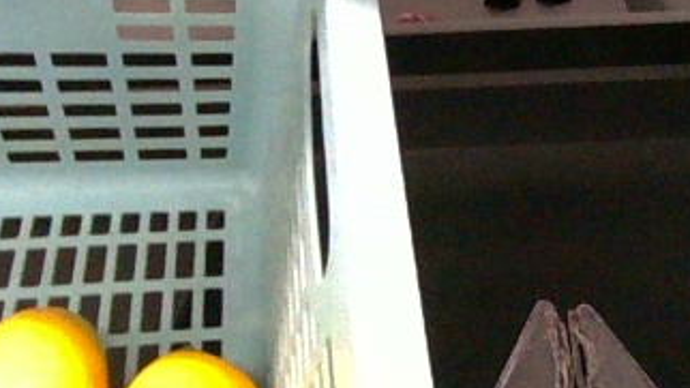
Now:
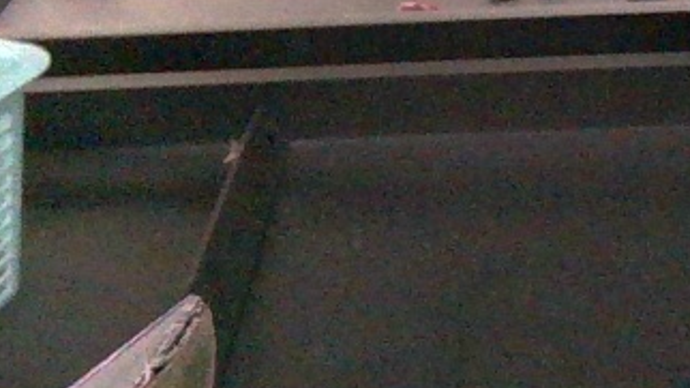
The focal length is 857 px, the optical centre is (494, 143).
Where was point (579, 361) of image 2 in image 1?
hidden
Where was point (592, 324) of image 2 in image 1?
hidden
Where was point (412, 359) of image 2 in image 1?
hidden
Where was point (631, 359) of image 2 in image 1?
hidden
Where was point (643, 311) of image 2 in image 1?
[648, 331]
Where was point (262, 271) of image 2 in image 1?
hidden
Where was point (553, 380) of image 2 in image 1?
out of view
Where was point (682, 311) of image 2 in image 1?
[687, 331]
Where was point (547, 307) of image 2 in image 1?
hidden
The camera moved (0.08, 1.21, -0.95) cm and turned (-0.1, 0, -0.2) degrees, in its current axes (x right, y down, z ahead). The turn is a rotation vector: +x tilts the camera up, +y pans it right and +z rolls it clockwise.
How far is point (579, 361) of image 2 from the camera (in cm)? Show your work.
Same point in image 1: hidden, so can't triangulate
Estimated depth ≈ 61.5 cm
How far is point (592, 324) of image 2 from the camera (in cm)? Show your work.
Same point in image 1: hidden, so can't triangulate
Estimated depth ≈ 64.5 cm
